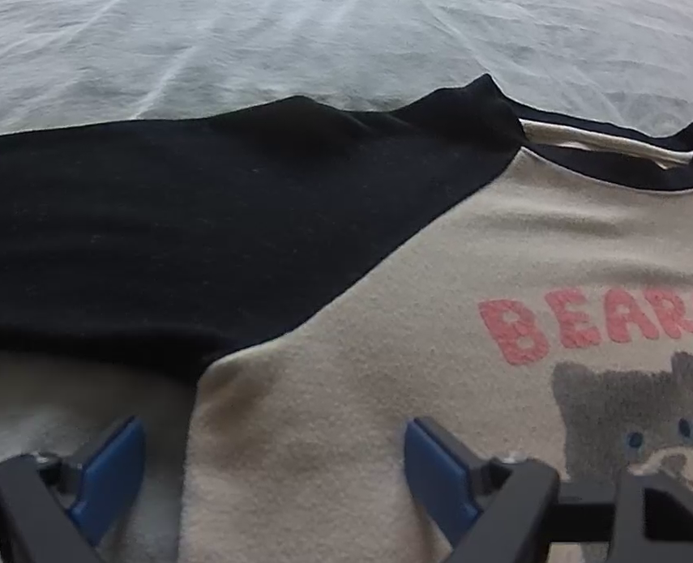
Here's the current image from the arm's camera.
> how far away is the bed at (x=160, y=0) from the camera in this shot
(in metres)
approximately 0.42 m
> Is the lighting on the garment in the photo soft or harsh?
Soft
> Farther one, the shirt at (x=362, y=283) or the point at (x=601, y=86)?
the point at (x=601, y=86)
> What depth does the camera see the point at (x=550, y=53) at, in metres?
approximately 0.41 m
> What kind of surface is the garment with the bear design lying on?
It is lying on a soft, pale grey fabric surface.
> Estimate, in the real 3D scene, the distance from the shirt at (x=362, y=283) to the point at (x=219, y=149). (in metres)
approximately 0.10 m
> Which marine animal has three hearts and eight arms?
An octopus
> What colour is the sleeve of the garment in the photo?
The sleeve is black.
